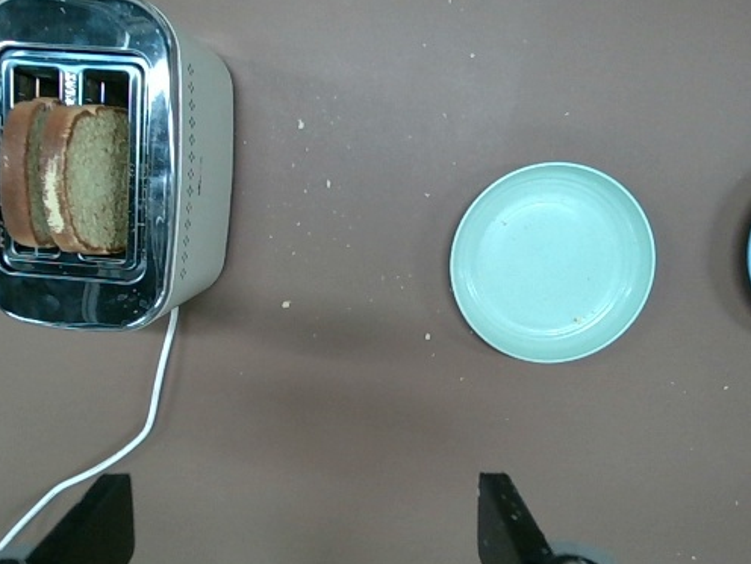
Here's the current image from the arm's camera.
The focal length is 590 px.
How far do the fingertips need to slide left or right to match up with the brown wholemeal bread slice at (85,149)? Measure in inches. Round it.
Estimate: 7in to the left.
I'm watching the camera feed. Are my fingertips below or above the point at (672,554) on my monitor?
In the picture, the fingertips are above the point at (672,554).
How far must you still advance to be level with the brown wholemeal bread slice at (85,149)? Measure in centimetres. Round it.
25cm forward.
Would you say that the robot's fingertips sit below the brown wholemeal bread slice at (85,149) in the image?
Yes.
